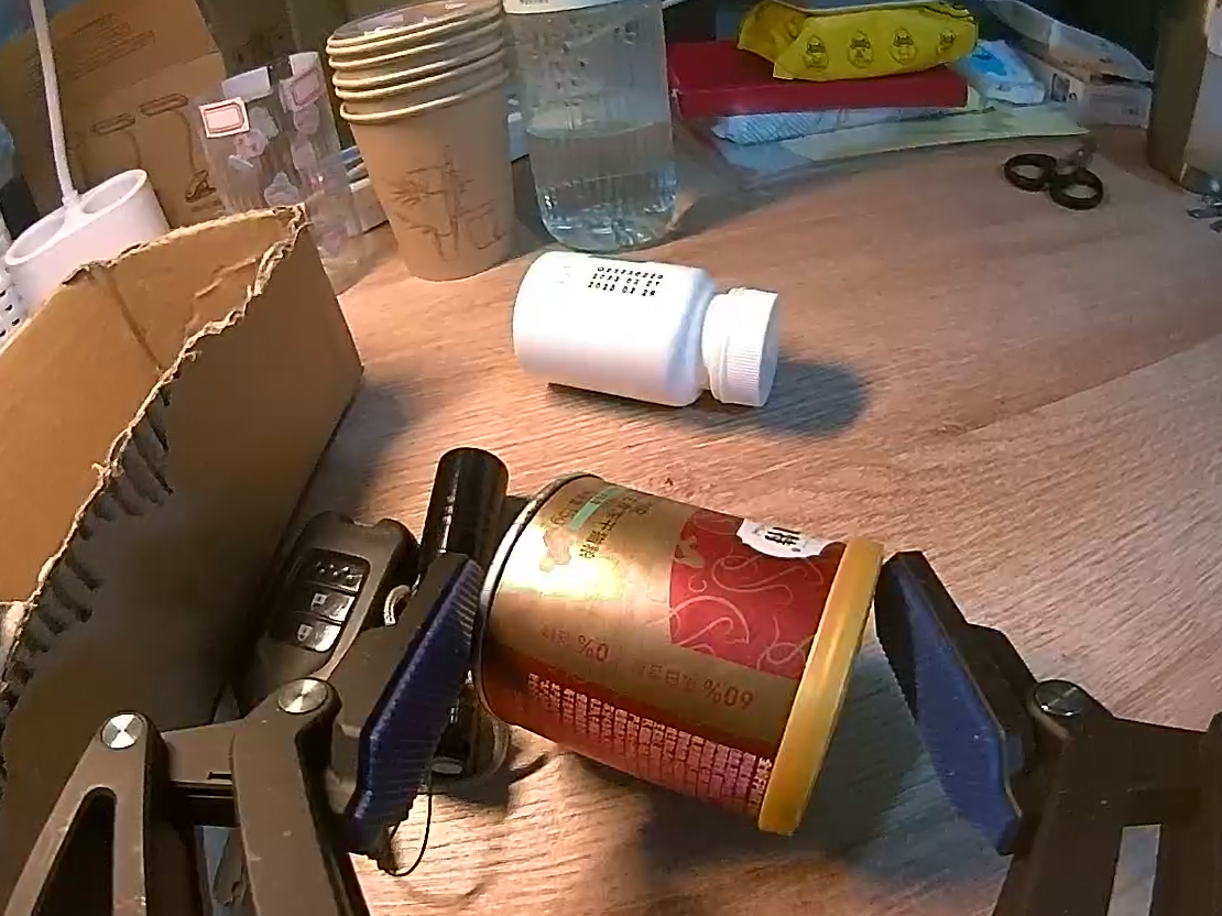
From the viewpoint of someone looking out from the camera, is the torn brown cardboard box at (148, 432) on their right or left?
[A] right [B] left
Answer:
B
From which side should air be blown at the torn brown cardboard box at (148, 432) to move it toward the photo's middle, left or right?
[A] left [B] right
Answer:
A
